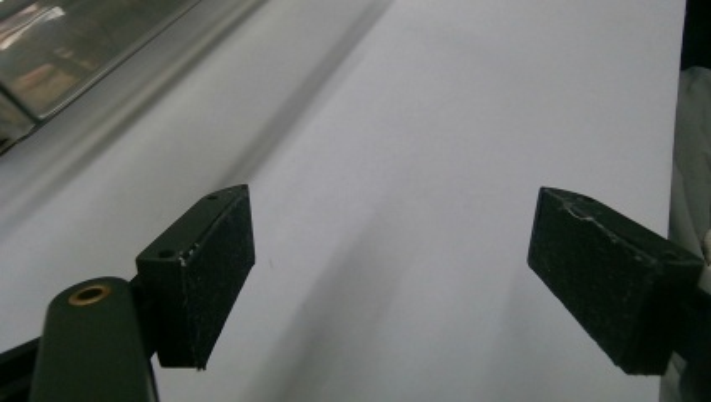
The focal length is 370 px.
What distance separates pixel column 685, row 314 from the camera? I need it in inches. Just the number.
2.6
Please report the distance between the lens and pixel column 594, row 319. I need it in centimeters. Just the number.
7.9
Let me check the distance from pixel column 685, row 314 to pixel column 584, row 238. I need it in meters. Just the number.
0.021
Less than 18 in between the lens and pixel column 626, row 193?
Yes
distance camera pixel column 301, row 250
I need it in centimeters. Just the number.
15.8
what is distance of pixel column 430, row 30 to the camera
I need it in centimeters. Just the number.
23.5
